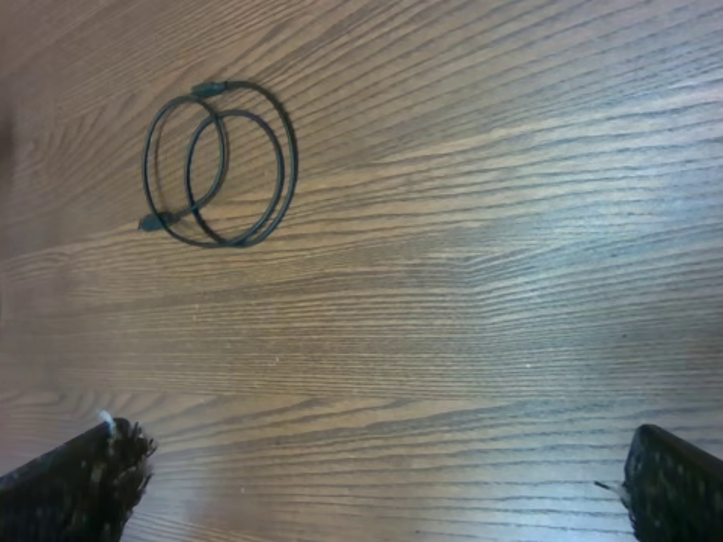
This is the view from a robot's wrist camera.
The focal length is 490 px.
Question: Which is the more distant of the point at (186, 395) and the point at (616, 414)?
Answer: the point at (186, 395)

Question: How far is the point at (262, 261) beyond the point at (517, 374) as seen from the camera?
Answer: 10.3 centimetres

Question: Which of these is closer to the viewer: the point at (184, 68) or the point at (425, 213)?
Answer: the point at (425, 213)

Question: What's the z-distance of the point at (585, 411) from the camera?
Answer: 26.9 centimetres

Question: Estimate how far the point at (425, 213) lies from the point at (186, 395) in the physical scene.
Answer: 28.6 centimetres

